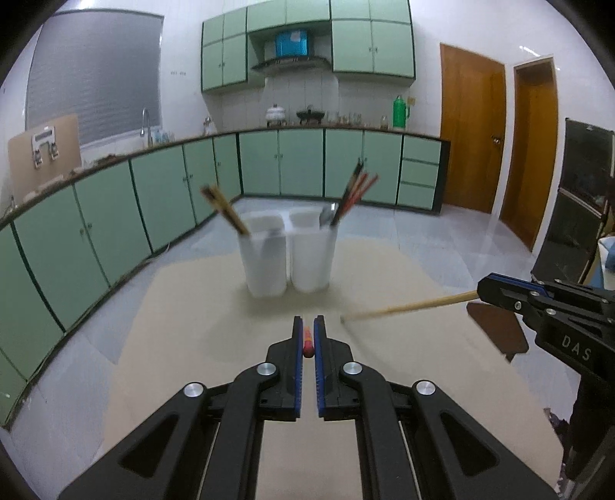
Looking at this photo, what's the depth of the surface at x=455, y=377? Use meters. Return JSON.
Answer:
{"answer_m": 0.243}
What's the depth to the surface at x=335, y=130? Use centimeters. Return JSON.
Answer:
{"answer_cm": 193.6}
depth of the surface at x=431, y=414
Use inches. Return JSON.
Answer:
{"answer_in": 2.0}
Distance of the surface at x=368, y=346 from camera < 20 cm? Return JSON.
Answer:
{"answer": false}
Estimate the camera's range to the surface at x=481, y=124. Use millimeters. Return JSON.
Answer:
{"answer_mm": 1800}
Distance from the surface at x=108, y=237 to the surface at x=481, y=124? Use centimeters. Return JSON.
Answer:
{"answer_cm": 360.1}
